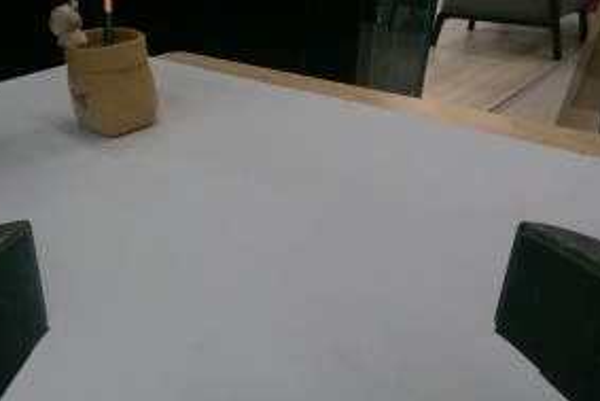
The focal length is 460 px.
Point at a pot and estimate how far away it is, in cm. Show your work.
Position in the image: (111, 83)
Edge pixels: (71, 90), (152, 73)
Size in the image = √((152 - 71)² + (90 - 73)²) = 83 px
Actual size ≈ 7.2 cm
Distance from the camera = focal length × actual size / size in the image = 460 × 7.2 / 83 = 39.9 cm
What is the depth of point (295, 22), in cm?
143.8
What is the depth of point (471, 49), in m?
3.067
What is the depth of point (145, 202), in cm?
31.8
